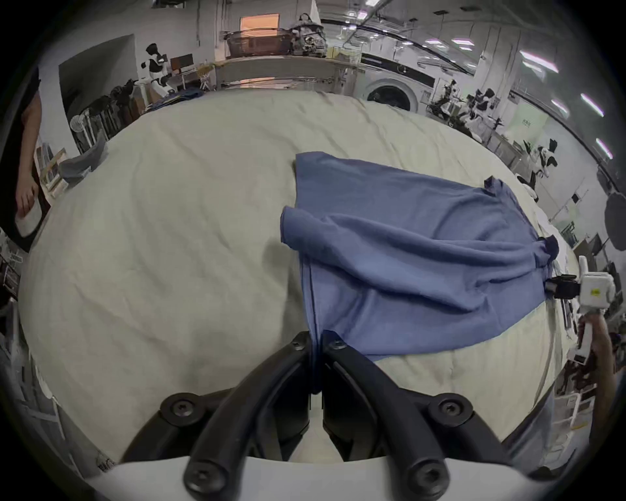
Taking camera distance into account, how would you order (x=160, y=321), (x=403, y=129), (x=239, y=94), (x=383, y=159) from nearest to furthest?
1. (x=160, y=321)
2. (x=383, y=159)
3. (x=403, y=129)
4. (x=239, y=94)

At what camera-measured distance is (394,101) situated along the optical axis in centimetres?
101.7

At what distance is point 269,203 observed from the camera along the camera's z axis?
0.20 m

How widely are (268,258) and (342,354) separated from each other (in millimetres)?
107

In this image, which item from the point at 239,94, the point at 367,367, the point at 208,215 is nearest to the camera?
the point at 367,367

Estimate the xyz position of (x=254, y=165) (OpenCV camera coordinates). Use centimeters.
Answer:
(-8.1, -11.8, 23.2)

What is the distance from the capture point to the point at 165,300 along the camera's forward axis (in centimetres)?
12.7

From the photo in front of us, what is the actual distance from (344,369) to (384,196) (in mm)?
216

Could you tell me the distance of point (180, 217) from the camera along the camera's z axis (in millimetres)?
173

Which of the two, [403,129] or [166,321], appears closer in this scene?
[166,321]

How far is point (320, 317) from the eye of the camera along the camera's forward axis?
141mm

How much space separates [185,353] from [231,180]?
0.654 ft

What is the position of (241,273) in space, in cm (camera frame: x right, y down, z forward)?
(-6.3, 2.0, 15.3)

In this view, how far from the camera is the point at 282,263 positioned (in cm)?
16.3

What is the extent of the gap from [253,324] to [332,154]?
0.27 m

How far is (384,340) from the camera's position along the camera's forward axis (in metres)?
0.14

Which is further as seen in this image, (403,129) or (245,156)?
(403,129)

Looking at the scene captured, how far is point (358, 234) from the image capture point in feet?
0.58

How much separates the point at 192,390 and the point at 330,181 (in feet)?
0.87

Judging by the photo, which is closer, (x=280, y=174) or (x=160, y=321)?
(x=160, y=321)

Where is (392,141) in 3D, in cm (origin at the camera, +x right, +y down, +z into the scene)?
(18.0, -25.0, 35.0)

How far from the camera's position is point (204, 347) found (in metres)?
0.12

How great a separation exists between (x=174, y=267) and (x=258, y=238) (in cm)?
8.8
